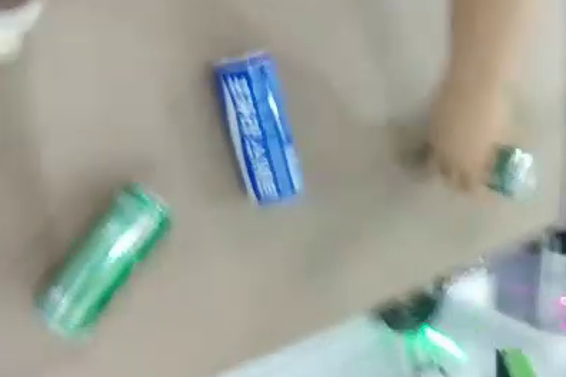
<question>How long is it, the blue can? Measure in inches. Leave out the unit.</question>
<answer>5.1</answer>
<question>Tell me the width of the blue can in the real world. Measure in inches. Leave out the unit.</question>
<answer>2.0</answer>
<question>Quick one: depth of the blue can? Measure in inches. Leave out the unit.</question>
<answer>16.9</answer>
